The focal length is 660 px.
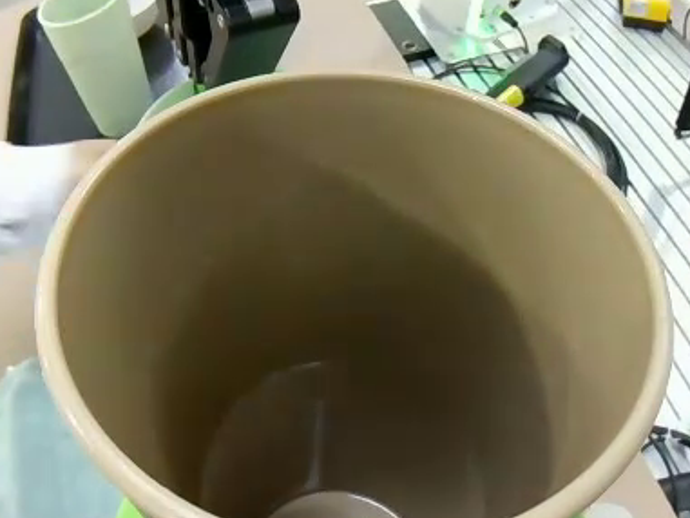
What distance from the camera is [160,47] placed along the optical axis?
0.75 meters

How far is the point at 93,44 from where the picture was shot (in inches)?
21.69

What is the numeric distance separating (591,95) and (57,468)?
2.628 feet

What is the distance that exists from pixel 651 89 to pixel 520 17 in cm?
22.6

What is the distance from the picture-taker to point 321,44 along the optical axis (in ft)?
2.42

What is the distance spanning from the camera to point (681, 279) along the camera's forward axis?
67.8 cm

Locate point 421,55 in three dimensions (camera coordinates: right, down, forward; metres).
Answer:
(0.109, -0.300, 0.930)

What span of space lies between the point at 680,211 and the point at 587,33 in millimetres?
370

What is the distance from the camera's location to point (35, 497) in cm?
43.7

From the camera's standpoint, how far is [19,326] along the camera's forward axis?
543 millimetres

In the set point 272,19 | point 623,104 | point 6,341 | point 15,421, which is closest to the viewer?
point 272,19

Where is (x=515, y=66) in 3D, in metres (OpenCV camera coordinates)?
(0.228, -0.263, 0.845)

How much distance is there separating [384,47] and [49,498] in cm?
57.2

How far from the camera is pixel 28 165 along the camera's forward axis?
16.11 inches

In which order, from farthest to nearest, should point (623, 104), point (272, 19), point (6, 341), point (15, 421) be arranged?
point (623, 104)
point (6, 341)
point (15, 421)
point (272, 19)

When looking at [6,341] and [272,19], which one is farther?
[6,341]

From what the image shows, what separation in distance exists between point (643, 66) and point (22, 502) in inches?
37.91

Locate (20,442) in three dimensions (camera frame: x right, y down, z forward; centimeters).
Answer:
(-25.4, 14.1, 45.7)

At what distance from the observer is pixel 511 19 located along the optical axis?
88.9 centimetres

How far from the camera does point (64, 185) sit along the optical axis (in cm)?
41.5

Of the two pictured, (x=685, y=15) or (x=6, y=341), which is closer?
(x=6, y=341)

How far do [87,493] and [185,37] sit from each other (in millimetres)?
345
